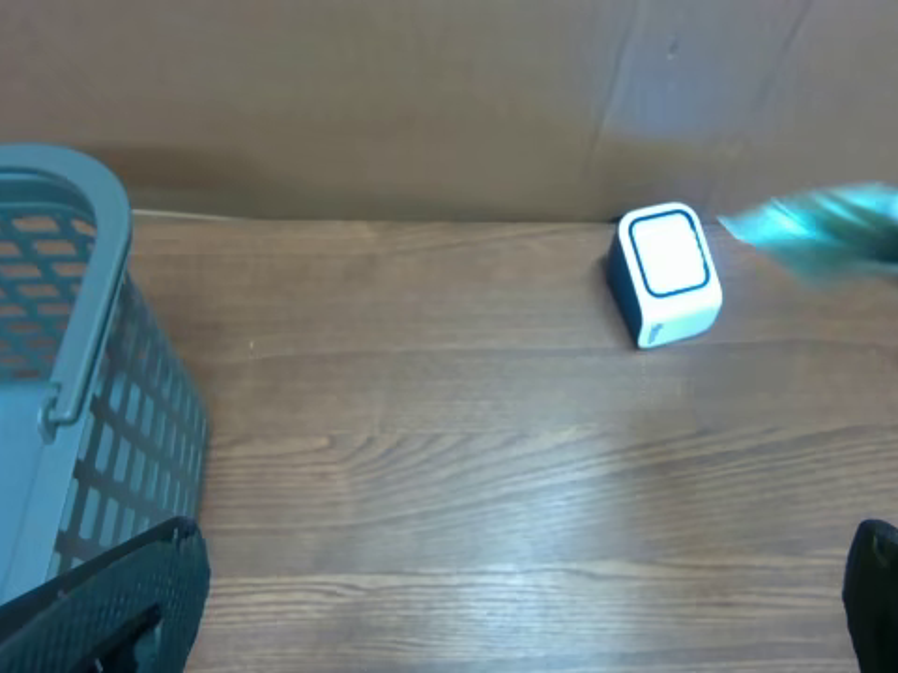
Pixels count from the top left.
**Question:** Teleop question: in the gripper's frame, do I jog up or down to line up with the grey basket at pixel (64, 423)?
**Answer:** down

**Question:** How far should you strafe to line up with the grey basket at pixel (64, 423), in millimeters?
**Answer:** 224 to the left

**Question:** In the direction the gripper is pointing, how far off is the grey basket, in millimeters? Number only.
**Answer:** 176

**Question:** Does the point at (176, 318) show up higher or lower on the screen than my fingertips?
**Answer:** higher

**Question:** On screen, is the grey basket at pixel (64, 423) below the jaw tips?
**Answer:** no

